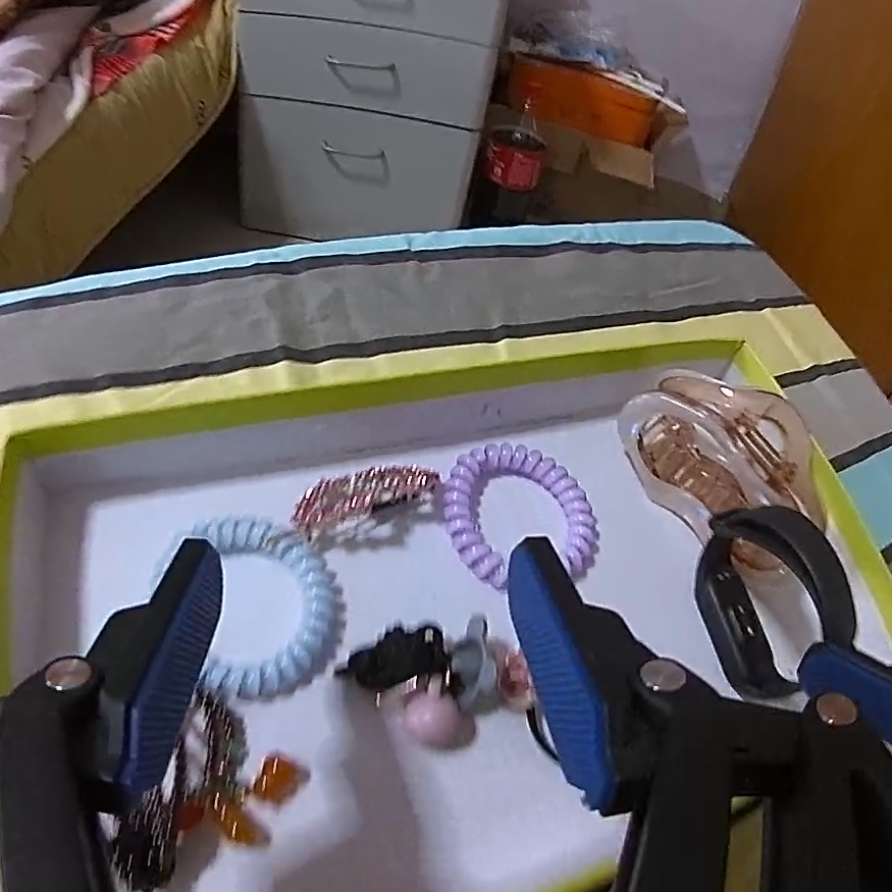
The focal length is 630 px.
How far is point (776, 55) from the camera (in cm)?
98.1
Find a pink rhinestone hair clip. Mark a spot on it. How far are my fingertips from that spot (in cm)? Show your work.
Where the fingertips would meet: pixel (361, 553), depth ≈ 13.1 cm
Pink rhinestone hair clip: pixel (339, 500), depth ≈ 19.2 cm
Forward = object depth - fingertip depth = 19.2 - 13.1 = 6.1 cm
Right of the fingertips ≈ -0.7 cm
Down from the fingertips ≈ -0.1 cm
Straight-line distance = √(forward² + right² + down²) = √(6.1² + (-0.7)² + (-0.1)²) = 6.1 cm
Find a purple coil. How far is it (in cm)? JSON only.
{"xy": [475, 468], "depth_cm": 20.2}
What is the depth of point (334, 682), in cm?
15.9
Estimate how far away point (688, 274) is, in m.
0.30
